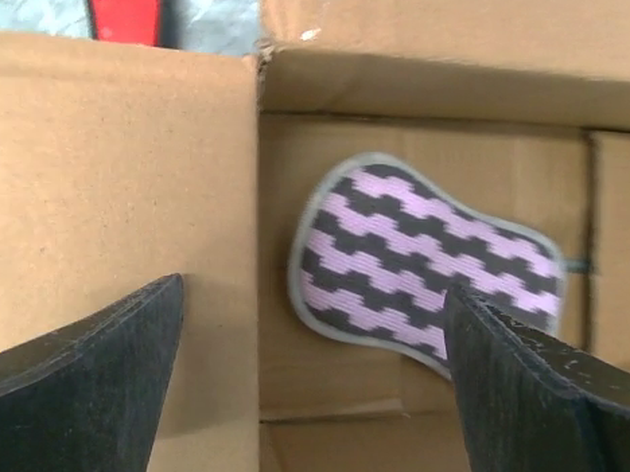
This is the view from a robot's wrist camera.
closer to viewer the spot at [303, 98] vs the spot at [457, 124]: spot at [303, 98]
nearest to cam (the spot at [333, 437]|the spot at [528, 375]): spot at [528, 375]
the spot at [473, 207] z distance from camera (cm): 28.8
deeper of the spot at [125, 418] and the spot at [598, 153]: spot at [598, 153]
dist the spot at [598, 153] to the spot at [473, 207] (cm): 7.9
dist the spot at [303, 98] to the spot at [333, 437] (cm): 16.9
d(the spot at [528, 375], the spot at [457, 124]) (cm): 22.7
